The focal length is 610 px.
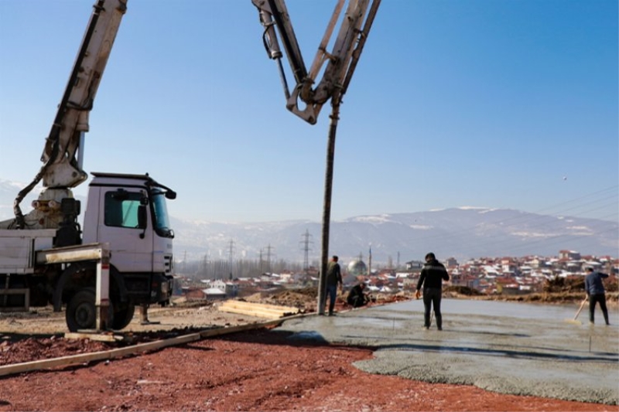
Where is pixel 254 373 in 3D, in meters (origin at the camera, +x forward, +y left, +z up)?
(8.28, 0.75, -2.28)

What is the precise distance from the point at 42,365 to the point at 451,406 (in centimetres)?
545

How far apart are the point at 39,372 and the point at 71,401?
6.30ft

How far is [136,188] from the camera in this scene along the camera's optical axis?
12.4 meters

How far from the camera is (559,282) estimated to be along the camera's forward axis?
109ft

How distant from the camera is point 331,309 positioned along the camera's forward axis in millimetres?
16422

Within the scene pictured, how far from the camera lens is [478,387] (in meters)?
7.36

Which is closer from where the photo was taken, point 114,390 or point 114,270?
point 114,390

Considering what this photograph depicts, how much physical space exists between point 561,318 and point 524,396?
11.2m

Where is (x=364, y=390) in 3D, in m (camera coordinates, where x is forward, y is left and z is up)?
(7.23, -0.65, -2.20)

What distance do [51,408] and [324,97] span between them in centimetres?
1027

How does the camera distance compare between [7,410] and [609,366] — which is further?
[609,366]

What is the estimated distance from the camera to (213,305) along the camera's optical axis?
2253 cm

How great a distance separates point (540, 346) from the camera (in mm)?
11117

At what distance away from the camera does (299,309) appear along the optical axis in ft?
58.0

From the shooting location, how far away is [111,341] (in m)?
10.4

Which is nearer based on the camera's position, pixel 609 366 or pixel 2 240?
pixel 609 366

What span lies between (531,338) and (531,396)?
5.93 metres

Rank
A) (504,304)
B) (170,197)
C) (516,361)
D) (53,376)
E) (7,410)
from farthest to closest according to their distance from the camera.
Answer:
(504,304)
(170,197)
(516,361)
(53,376)
(7,410)

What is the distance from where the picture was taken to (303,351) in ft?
33.7

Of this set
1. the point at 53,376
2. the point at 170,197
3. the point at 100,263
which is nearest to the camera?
the point at 53,376

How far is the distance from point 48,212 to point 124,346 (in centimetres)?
432

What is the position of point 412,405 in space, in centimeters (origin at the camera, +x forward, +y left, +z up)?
(654, -110, -214)
